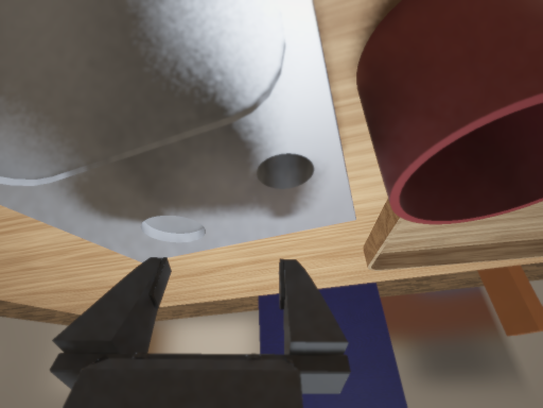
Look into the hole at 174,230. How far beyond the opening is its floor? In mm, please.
Roughly 6 mm

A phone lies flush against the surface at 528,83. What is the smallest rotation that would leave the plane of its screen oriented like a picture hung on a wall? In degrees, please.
Roughly 1°

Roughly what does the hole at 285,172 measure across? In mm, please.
Roughly 24 mm

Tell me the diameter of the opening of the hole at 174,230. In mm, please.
Roughly 35 mm

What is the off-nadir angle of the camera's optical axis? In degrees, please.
Roughly 59°

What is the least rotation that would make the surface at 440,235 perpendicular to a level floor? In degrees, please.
Roughly 90°

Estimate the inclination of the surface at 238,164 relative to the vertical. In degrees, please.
Roughly 90°

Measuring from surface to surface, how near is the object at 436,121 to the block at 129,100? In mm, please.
Roughly 13 mm

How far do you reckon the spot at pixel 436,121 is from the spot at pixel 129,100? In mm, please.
Roughly 92 mm

